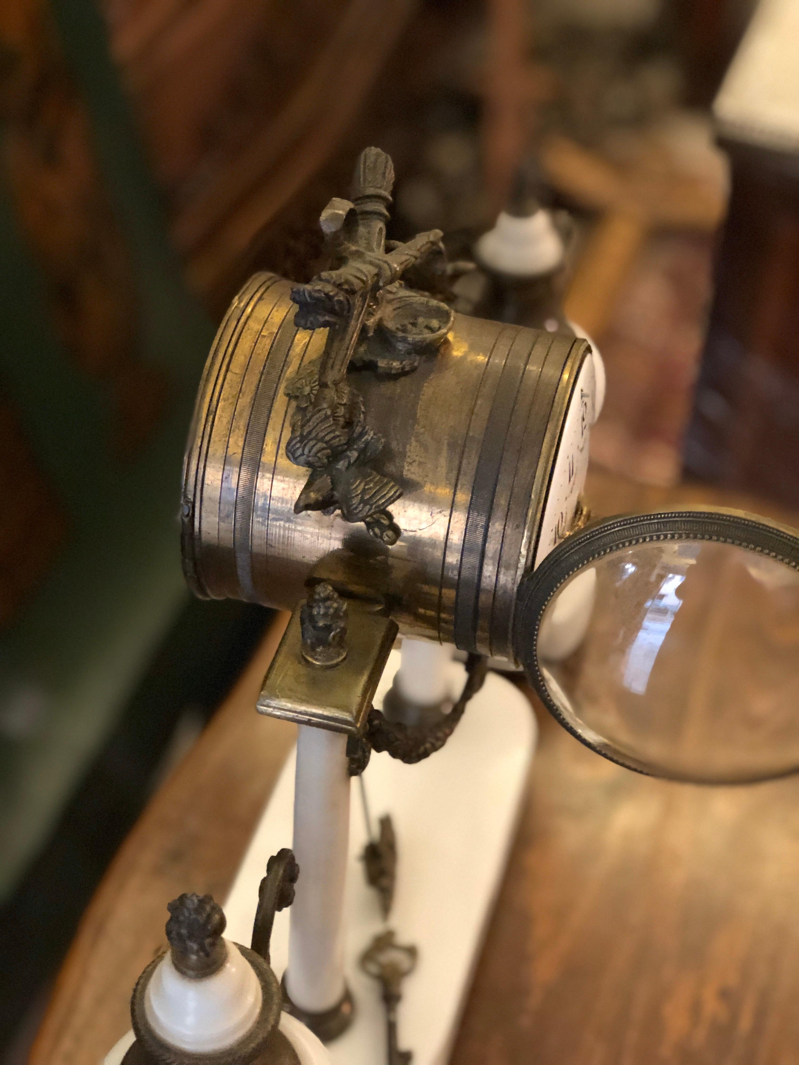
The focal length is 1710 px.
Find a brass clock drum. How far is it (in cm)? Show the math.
Position in the image: (429, 453)
Endpoints: (187, 462), (583, 475)
Size in the image = √((583 − 187)² + (475 − 462)²) = 396 px
Real size ≈ 9.7 cm
Depth = focal length × real size ÷ size in the image = 1710 × 9.7 ÷ 396 = 41.9 cm
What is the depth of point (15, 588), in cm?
68.8
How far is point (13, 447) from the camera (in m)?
0.668
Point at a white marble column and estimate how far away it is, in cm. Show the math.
Position in the image: (320, 870)
Endpoints: (316, 1011), (322, 730)
Size in the image = √((322 − 316)² + (1011 − 730)²) = 281 px
Real size ≈ 7.6 cm
Depth = focal length × real size ÷ size in the image = 1710 × 7.6 ÷ 281 = 46.2 cm
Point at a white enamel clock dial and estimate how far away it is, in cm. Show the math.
Position in the image: (570, 462)
Endpoints: (536, 565), (591, 356)
Size in the image = √((591 − 536)² + (565 − 356)²) = 216 px
Real size ≈ 5.4 cm
Depth = focal length × real size ÷ size in the image = 1710 × 5.4 ÷ 216 = 42.8 cm
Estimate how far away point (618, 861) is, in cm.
57.4
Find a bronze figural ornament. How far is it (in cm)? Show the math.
Position in the image: (346, 324)
Endpoints: (343, 516), (382, 151)
Size in the image = √((382 − 343)² + (516 − 151)²) = 367 px
Real size ≈ 8.7 cm
Depth = focal length × real size ÷ size in the image = 1710 × 8.7 ÷ 367 = 40.5 cm
